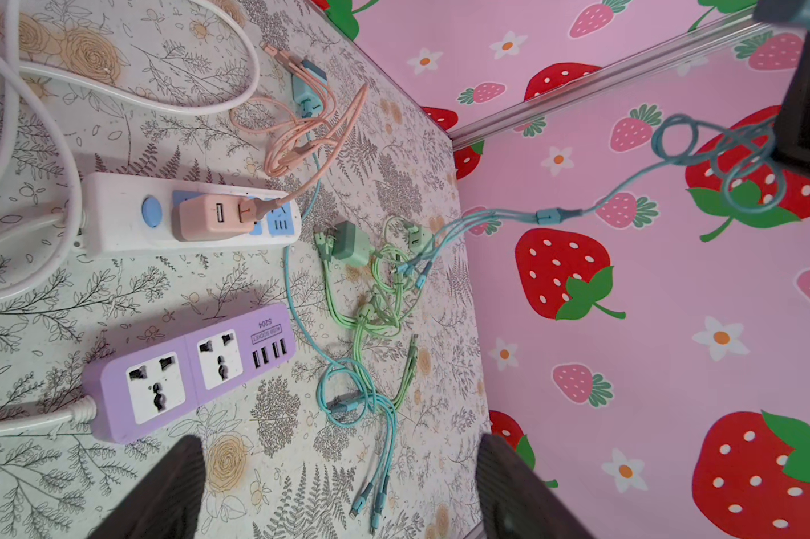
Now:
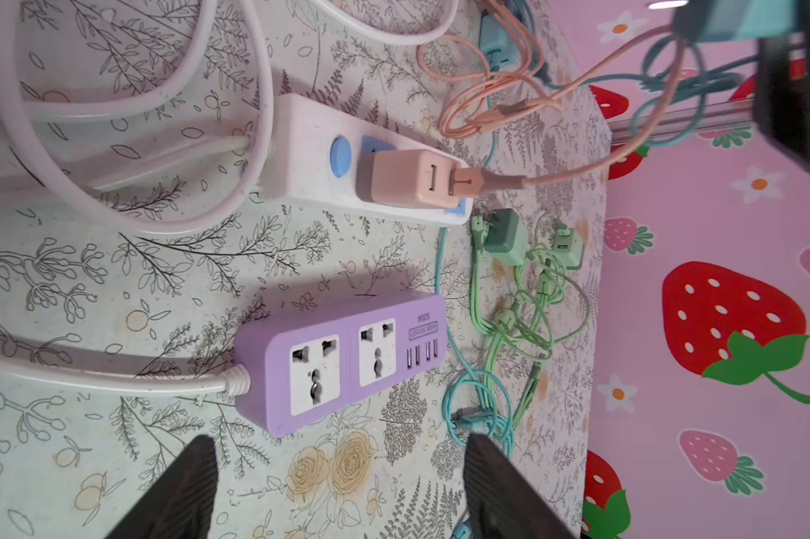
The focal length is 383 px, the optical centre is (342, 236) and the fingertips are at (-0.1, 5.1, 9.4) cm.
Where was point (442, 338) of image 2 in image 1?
[290, 337]
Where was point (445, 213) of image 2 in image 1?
[255, 236]
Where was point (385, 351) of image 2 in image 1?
[229, 357]
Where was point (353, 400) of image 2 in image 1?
[205, 404]
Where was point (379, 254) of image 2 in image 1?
[222, 281]
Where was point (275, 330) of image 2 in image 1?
[111, 359]
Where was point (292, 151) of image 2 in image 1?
[102, 215]
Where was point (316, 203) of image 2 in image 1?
[138, 251]
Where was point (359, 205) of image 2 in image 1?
[179, 245]
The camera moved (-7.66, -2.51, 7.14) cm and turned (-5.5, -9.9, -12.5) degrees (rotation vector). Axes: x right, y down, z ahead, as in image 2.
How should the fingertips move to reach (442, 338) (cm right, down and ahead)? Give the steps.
Match in image 1: (290, 337)
Lens distortion: small
Corrected for the turn = (290, 337) rotated by (5.5, 9.9, 12.5) degrees = (340, 292)
Shift in x = 340 - 442 = -102 px
Pixels from centre = 340 - 342 = -2 px
Depth = (focal length * move right - pixels from centre * move ahead) / shift = (383 * (-7.66) - (-2) * 7.14) / (-102) = (-2933.78 - (-14.28)) / (-102) = -2919.5 / (-102) = 28.6 cm
Right of the camera ~ 7.5 cm
Down from the camera ~ 7.1 cm
From the fingertips = (right, down, depth) - fingertips = (7.5, 7.1, 28.6) - (-0.1, 5.1, 9.4) = (7.6, 2.0, 19.2) cm
Between the fingers? no
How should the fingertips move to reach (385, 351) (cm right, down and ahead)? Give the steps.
Match in image 1: (229, 357)
Lens distortion: small
Corrected for the turn = (229, 357) rotated by (5.5, 9.9, 12.5) degrees = (281, 296)
Shift in x = 281 - 385 = -104 px
Pixels from centre = 281 - 342 = -61 px
Depth = (focal length * move right - pixels from centre * move ahead) / shift = (383 * (-7.66) - (-61) * 7.14) / (-104) = (-2933.78 - (-435.54)) / (-104) = -2498.24 / (-104) = 24.0 cm
Right of the camera ~ 2.7 cm
Down from the camera ~ 6.8 cm
From the fingertips = (right, down, depth) - fingertips = (2.7, 6.8, 24.0) - (-0.1, 5.1, 9.4) = (2.8, 1.7, 14.6) cm
Between the fingers? no
